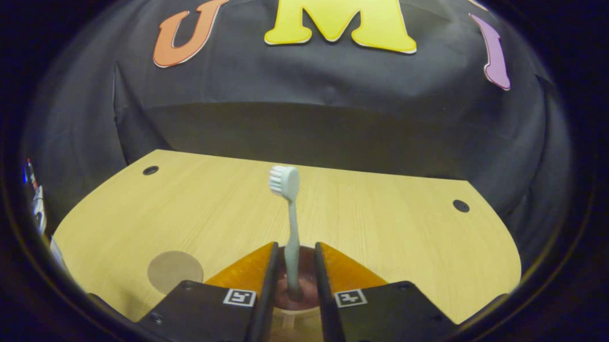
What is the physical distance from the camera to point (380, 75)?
1.070 ft

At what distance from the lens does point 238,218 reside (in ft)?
0.973

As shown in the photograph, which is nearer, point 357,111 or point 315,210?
point 315,210

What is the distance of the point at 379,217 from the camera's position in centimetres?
31.9

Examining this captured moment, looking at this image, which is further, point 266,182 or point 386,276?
point 266,182

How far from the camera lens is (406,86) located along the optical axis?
32.5 cm

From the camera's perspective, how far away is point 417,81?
0.310 m

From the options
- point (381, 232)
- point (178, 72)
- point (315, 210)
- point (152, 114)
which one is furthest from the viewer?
point (152, 114)

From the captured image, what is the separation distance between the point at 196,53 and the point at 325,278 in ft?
2.022

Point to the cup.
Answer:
(295,294)

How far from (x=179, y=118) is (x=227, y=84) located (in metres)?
0.226

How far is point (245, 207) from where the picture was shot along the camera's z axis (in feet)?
1.079

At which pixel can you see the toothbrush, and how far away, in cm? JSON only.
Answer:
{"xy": [293, 253], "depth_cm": 12.7}

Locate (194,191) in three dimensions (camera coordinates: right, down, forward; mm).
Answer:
(-246, 54, 355)

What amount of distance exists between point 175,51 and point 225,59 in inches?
9.17

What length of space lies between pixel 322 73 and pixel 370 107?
0.137m

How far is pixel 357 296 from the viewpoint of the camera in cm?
6.2

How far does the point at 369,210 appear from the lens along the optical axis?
0.336m

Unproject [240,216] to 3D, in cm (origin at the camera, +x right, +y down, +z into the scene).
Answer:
(-11.3, 9.3, 30.3)
